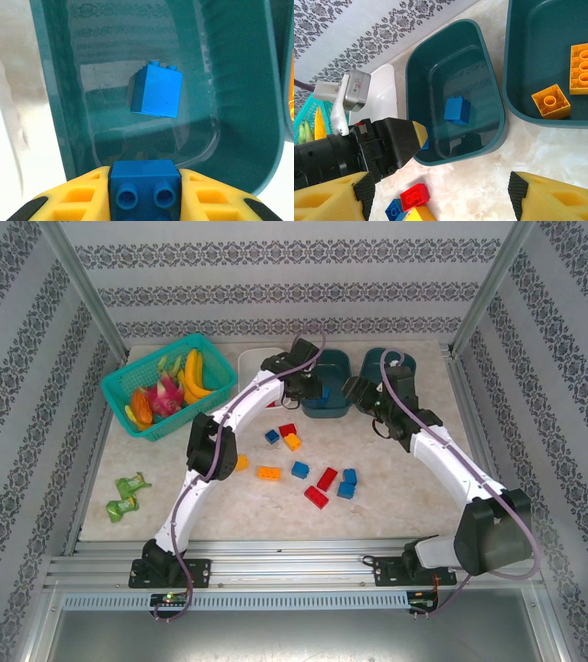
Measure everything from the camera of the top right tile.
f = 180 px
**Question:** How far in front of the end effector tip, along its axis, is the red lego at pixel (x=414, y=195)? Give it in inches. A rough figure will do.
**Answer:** 6

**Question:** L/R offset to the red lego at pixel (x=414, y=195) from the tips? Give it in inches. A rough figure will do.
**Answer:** left 2

